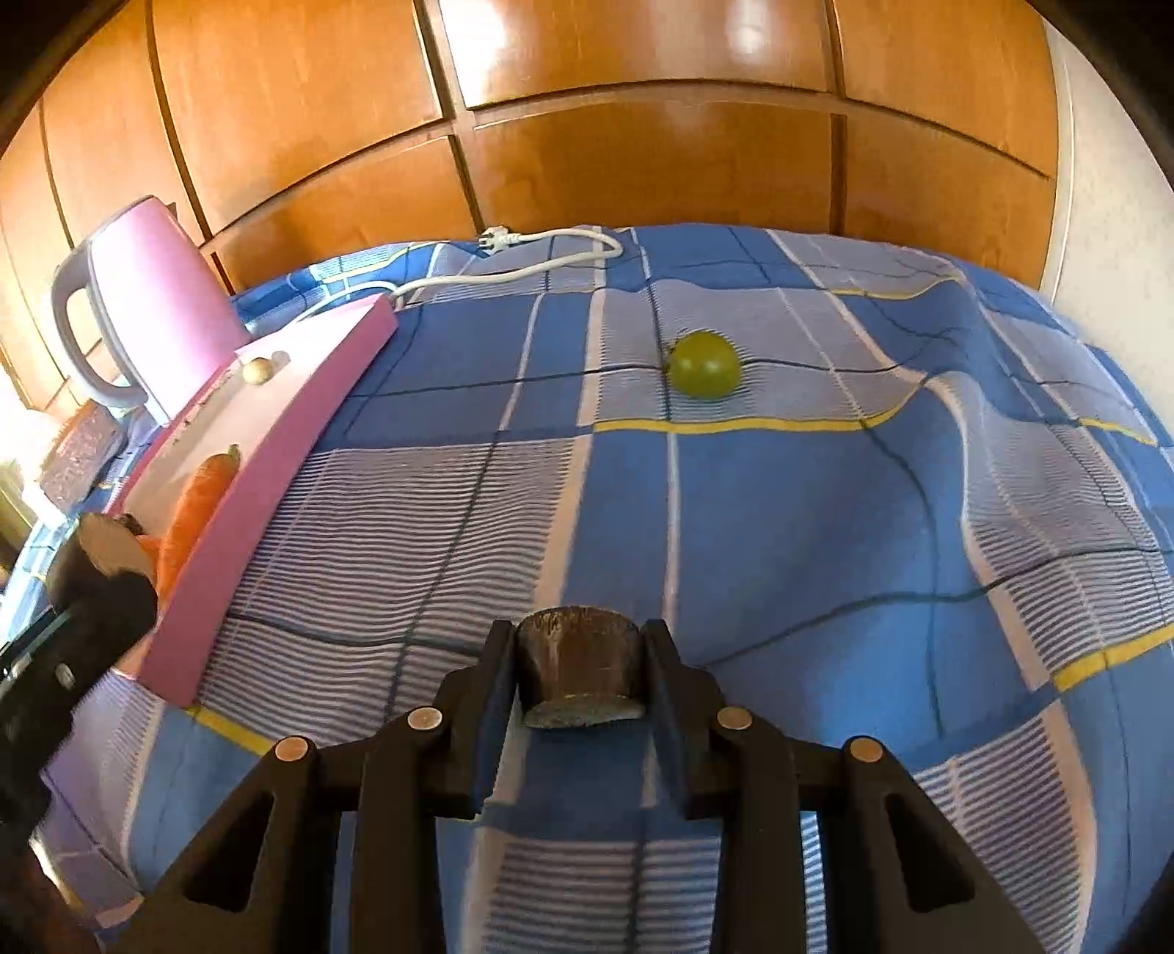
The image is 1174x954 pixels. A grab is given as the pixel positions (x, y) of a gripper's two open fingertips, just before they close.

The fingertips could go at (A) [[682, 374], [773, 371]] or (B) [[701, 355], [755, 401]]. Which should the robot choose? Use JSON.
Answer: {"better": "B", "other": "finger_hits_object"}

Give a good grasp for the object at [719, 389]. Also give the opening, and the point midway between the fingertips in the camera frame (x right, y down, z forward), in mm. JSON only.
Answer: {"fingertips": [[641, 379], [768, 384]], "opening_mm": 61, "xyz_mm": [59, -61, 199]}

